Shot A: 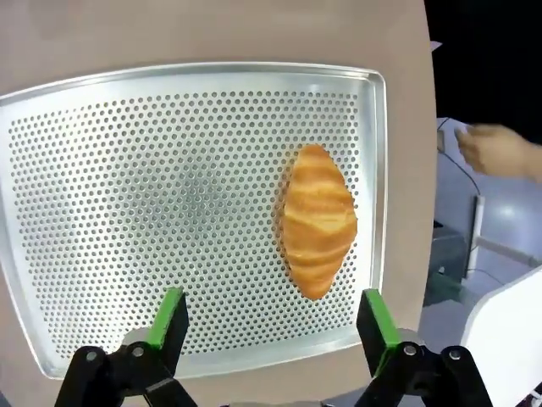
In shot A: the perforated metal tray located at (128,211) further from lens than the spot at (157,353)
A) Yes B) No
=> A
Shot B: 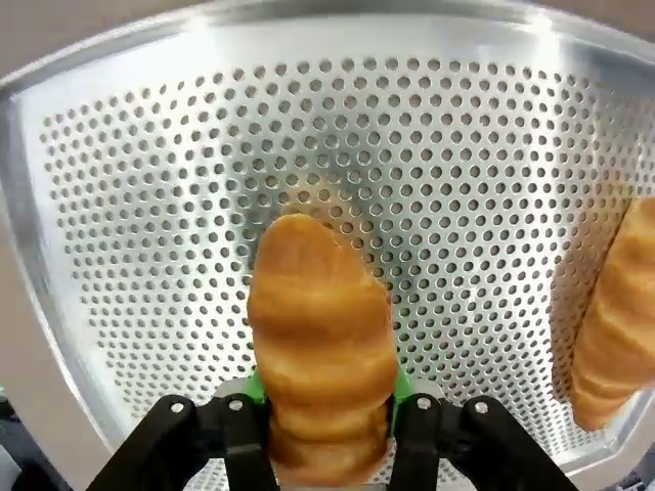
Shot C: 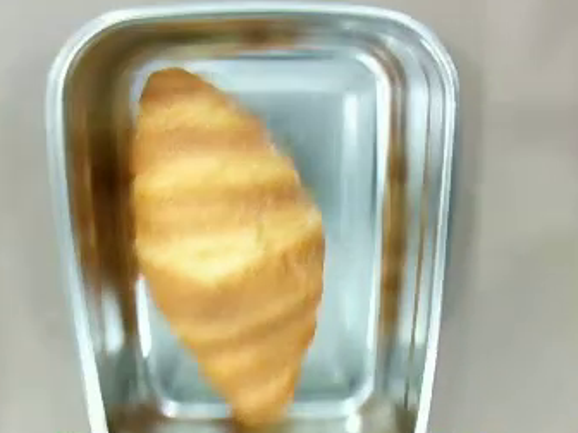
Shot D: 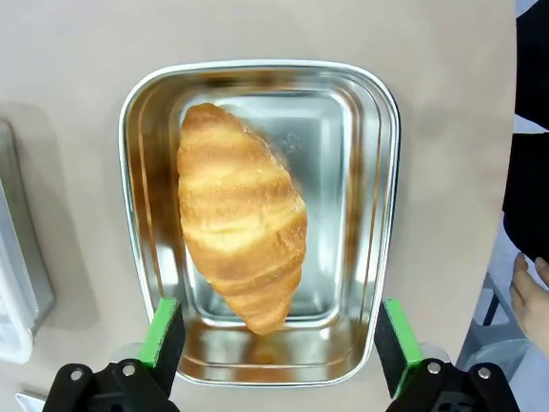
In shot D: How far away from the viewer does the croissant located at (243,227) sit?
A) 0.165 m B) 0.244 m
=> A
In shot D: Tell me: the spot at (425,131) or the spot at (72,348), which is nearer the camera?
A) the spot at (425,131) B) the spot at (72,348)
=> A
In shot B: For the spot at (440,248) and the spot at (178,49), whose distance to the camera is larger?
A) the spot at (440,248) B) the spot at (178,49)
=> A
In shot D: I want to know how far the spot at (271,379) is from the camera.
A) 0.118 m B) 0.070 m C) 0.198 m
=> C
